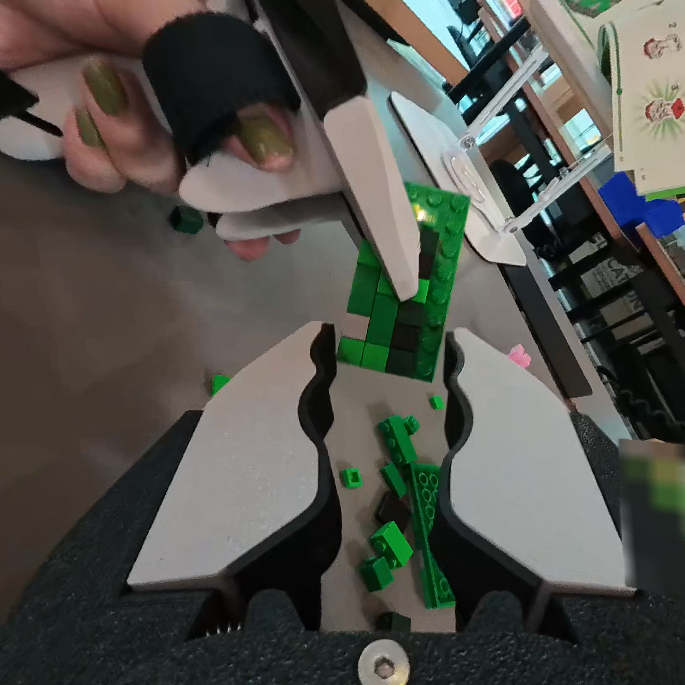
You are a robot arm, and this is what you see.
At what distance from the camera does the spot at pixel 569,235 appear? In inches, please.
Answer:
73.3 inches
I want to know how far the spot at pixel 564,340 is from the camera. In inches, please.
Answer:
20.5 inches
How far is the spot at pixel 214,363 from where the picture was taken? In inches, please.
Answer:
7.1 inches
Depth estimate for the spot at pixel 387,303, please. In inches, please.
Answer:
5.5 inches
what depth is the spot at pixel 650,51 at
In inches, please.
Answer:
13.3 inches
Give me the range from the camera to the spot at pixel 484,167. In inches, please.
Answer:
26.2 inches
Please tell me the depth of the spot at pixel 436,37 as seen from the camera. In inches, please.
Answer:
25.0 inches
